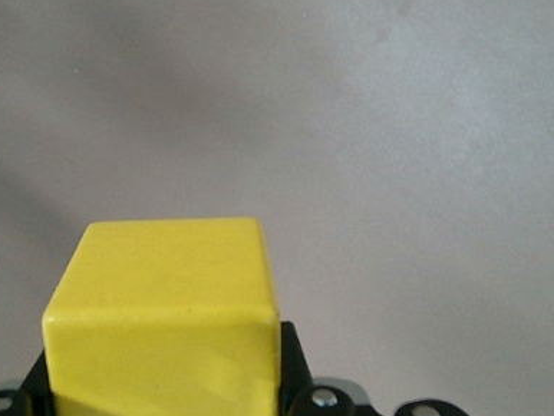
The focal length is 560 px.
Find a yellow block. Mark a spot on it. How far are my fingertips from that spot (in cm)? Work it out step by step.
Where the fingertips would meet: at (176, 347), depth ≈ 16.4 cm
Yellow block: at (162, 319), depth ≈ 11.7 cm
Ahead = object depth - fingertip depth = 11.7 - 16.4 = -4.7 cm
Right of the fingertips ≈ 0.0 cm
Down from the fingertips ≈ -2.3 cm
Distance = sqrt(ahead^2 + right^2 + down^2) = sqrt((-4.7)^2 + 0.0^2 + (-2.3)^2) = 5.2 cm
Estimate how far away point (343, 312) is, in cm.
40.9
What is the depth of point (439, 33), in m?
0.356
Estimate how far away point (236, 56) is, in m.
0.378
